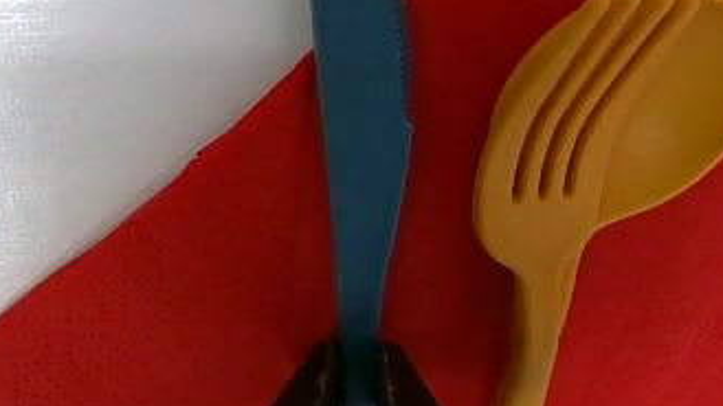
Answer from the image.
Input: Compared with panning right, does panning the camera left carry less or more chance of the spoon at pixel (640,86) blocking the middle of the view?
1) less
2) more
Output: 1) less
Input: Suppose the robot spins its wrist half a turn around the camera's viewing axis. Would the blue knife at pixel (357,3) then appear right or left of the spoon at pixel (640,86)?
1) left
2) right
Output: 2) right
